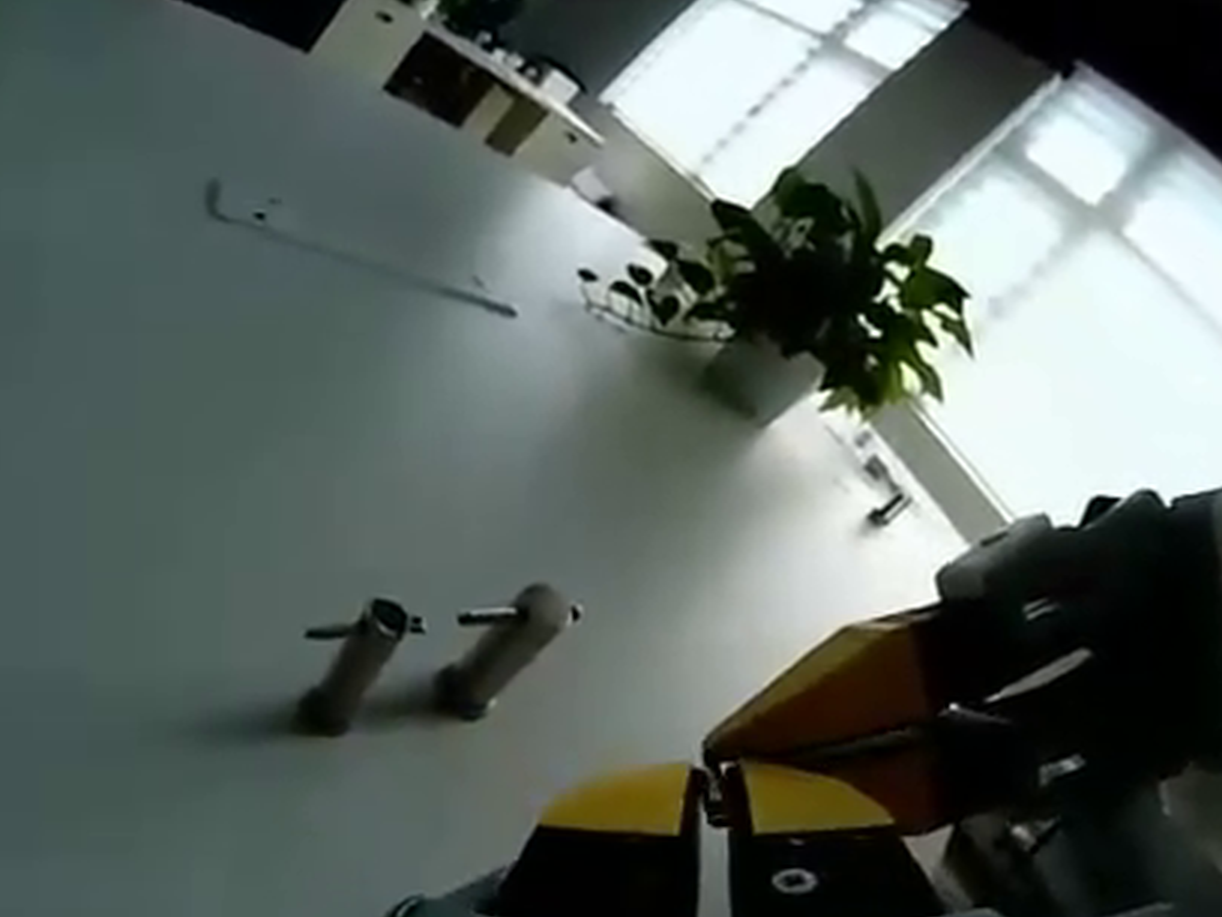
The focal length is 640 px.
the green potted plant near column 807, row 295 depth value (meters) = 0.785
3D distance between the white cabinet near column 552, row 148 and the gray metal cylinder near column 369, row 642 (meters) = 3.310
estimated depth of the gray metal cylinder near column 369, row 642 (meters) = 0.156
